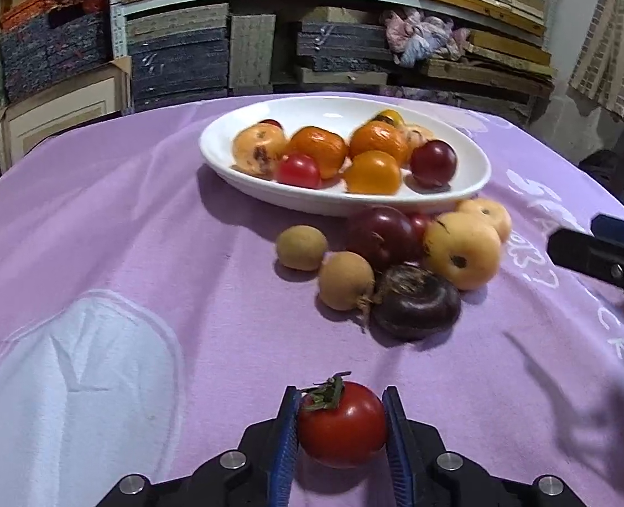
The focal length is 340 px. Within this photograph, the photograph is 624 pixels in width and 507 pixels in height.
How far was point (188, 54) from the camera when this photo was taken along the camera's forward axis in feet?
3.609

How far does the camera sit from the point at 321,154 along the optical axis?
0.239 metres

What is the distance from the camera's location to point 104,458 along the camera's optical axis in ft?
0.345

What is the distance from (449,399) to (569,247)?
88 mm

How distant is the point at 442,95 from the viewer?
1277 millimetres

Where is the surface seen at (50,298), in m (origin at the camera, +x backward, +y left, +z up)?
(-0.176, 0.175, -0.020)

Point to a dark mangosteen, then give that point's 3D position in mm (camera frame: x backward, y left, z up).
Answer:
[416,301], at (-151, -48, -22)

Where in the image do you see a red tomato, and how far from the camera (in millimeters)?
(342, 423), 90 millimeters

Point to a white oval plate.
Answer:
(468,182)

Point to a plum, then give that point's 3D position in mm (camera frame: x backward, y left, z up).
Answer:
(383, 232), at (-173, -36, 11)

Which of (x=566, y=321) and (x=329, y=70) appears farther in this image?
(x=329, y=70)

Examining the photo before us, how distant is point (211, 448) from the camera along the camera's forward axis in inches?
4.52

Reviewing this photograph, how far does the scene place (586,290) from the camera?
19.0 centimetres

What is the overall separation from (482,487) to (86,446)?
15.3 cm

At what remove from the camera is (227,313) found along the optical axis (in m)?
0.169

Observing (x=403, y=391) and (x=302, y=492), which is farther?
(x=403, y=391)

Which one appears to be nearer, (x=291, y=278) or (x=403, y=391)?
(x=403, y=391)

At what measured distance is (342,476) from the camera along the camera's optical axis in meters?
0.107

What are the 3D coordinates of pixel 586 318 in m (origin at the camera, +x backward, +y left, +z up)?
(-0.170, -0.182, -0.035)

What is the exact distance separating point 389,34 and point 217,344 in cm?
141.3

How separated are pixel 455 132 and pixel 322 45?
1107 mm
